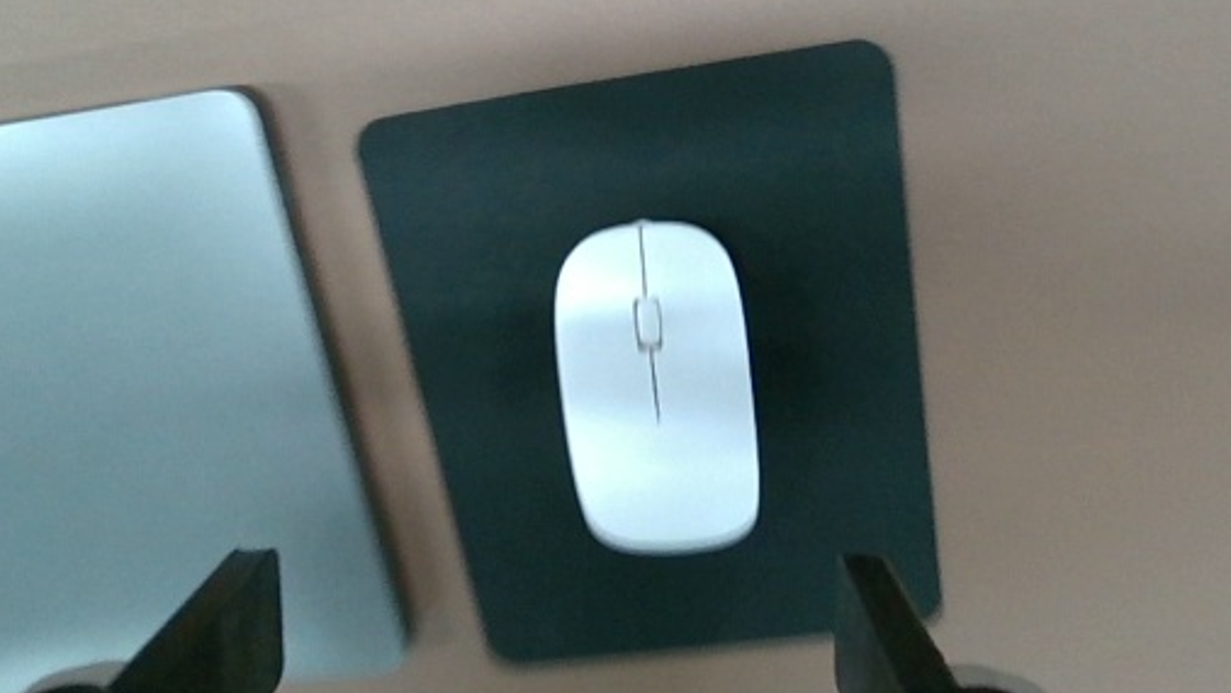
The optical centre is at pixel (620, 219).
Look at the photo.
Input: Compute the position of the silver laptop relative to the camera in inches. Axis convention: x right, y down, z forward.
Output: (-6.9, 2.2, 12.2)
Input: Taking the camera as the origin, where is the mouse? Express it as x, y, z in inches along x right, y down, z forward.
Output: (0.3, 0.9, 11.2)
